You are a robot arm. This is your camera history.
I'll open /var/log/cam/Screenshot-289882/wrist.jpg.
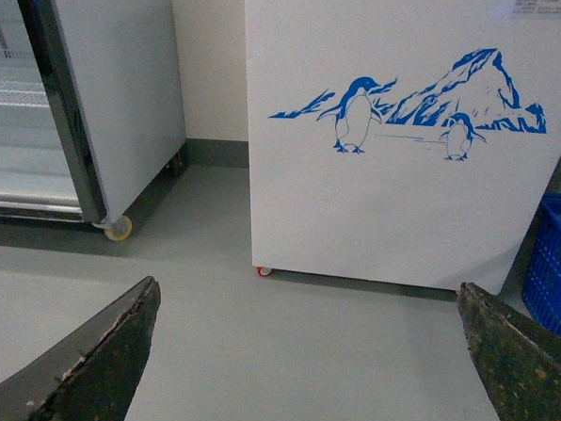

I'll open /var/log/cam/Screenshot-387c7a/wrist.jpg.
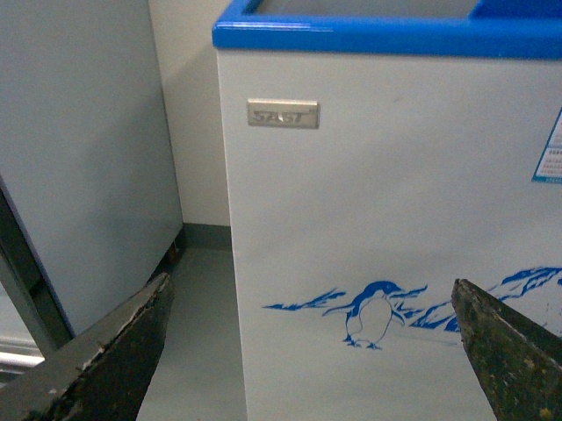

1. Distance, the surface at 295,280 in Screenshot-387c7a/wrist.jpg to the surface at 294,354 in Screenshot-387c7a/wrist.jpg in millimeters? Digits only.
146
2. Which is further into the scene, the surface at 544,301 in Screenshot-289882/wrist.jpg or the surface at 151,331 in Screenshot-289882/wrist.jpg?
surface at 544,301 in Screenshot-289882/wrist.jpg
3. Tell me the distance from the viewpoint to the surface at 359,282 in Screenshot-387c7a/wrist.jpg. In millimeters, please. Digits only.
436
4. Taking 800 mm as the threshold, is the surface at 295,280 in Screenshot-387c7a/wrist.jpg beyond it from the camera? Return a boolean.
False
